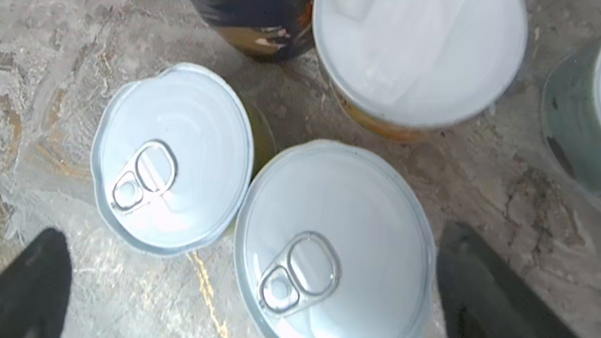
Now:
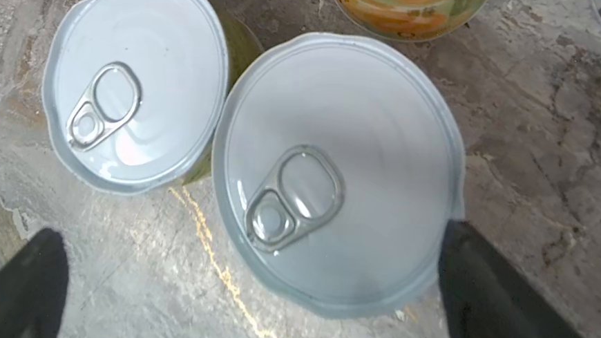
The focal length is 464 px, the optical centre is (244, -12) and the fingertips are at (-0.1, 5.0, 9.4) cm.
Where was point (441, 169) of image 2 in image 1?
[417, 267]
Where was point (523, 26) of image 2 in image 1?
[488, 141]
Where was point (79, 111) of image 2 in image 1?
[122, 178]
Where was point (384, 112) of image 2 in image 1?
[377, 215]
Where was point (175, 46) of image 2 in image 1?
[209, 134]
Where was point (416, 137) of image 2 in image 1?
[401, 239]
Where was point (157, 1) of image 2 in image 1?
[196, 92]
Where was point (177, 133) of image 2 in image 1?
[206, 208]
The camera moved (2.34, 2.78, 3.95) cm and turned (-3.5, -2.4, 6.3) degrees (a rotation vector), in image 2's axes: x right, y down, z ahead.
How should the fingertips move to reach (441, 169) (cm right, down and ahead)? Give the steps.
Match in image 1: (417, 267)
Lens distortion: small, but non-square pixels can throw off triangulation
Depth by eye: about 12.8 cm
Right of the camera: about 5.4 cm
Down from the camera: about 4.7 cm
Offset = (right, down, depth) - fingertips = (5.4, 4.7, 12.8) - (-0.1, 5.0, 9.4) = (5.5, -0.3, 3.4) cm
Between the fingers? no
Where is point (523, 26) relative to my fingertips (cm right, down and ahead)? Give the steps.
Match in image 1: (488, 141)
Lens distortion: small, but non-square pixels can throw off triangulation
Depth by eye: about 18.4 cm
Right of the camera = (x - centre x) * depth / focal length = (523 - 244) * 18.4 / 464 = 11.1 cm
Down from the camera = (y - centre y) * depth / focal length = (26 - (-12)) * 18.4 / 464 = 1.5 cm
Offset = (right, down, depth) - fingertips = (11.1, 1.5, 18.4) - (-0.1, 5.0, 9.4) = (11.2, -3.5, 9.0) cm
Between the fingers? no
